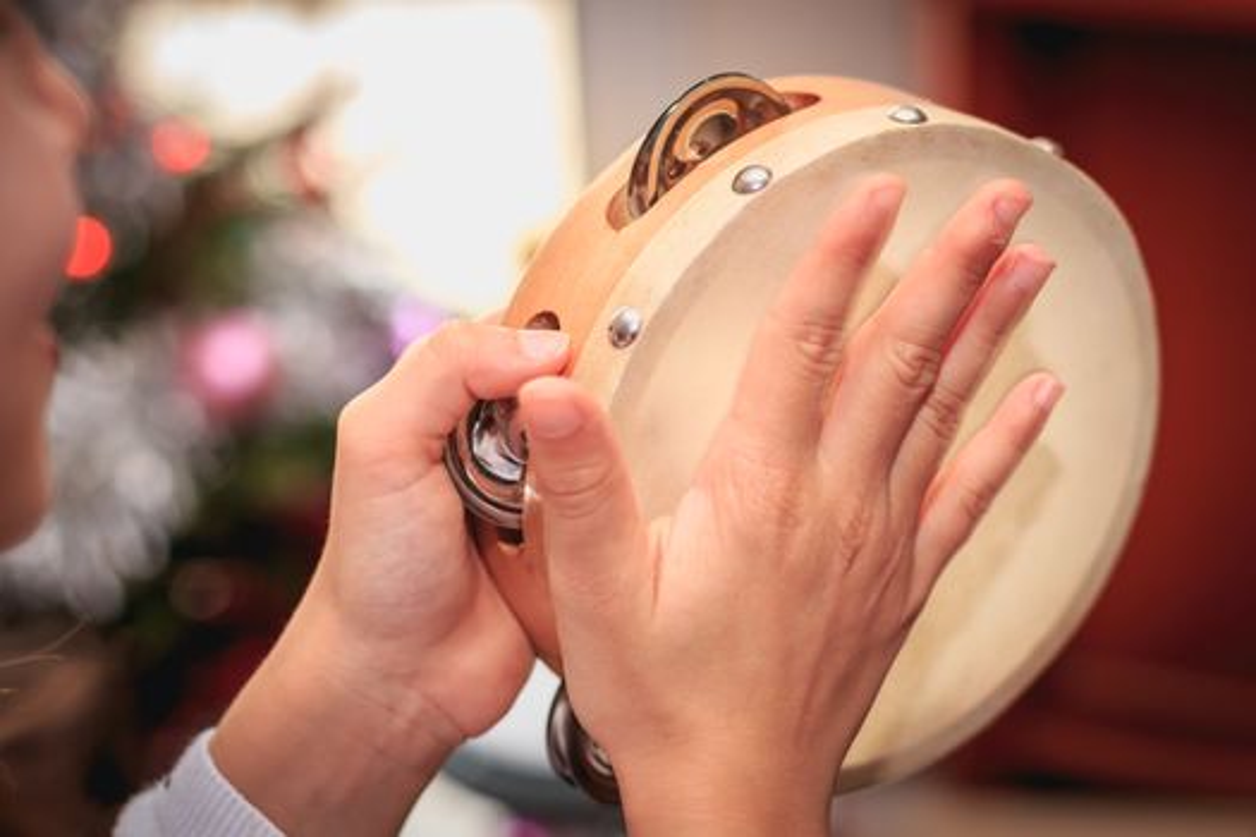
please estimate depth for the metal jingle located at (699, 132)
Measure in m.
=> About 0.703 m
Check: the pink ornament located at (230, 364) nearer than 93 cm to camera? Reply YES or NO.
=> NO
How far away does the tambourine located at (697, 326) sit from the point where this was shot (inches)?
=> About 26.7 in
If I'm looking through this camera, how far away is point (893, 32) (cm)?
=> About 159.4 cm
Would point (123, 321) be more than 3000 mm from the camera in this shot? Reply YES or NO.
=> NO
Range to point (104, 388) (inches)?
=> About 49.7 in
